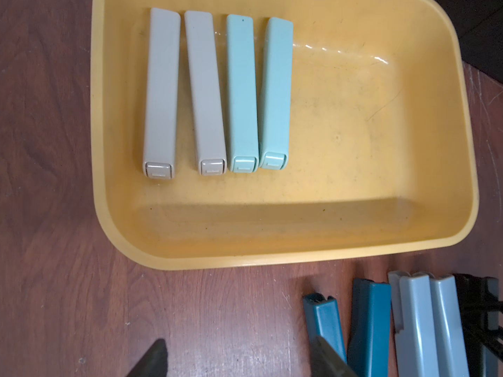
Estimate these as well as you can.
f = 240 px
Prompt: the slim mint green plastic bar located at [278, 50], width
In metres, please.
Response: About 0.030 metres

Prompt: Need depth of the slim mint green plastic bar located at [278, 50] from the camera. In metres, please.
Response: About 0.238 metres

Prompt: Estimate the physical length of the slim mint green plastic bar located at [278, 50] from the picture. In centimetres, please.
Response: About 14.7 centimetres

